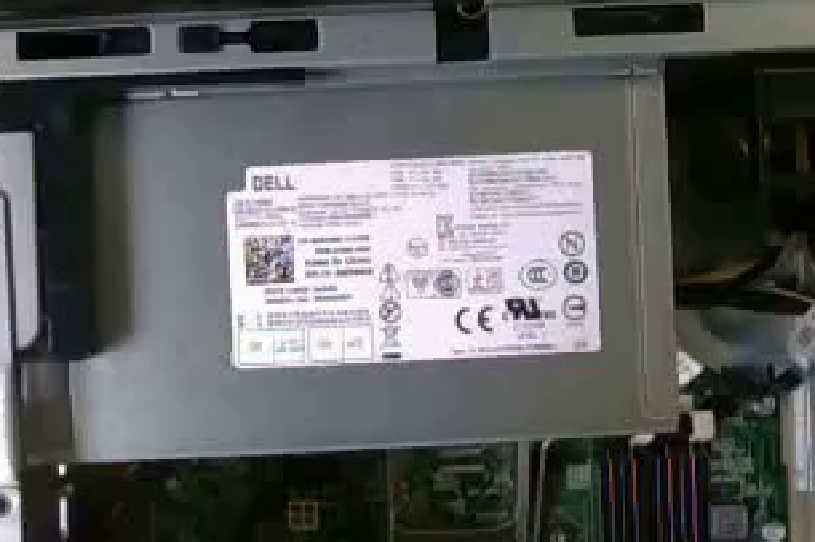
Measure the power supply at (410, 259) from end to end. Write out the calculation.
Real span ~ 12.2 cm
Endpoints: (93, 276), (669, 246)
Span in the image = sqrt((669 - 93)**2 + (276 - 246)**2) = 577 px
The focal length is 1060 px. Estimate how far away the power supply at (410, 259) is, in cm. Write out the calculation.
Depth = focal length * real span / span in the image = 1060 * 12.2 / 577 = 22.4 cm
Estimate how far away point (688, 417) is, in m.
0.352
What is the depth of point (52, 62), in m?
0.212
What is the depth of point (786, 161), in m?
0.230
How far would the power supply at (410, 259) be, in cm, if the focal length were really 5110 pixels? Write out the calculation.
Depth = focal length * real span / span in the image = 5110 * 12.2 / 577 = 108.0 cm
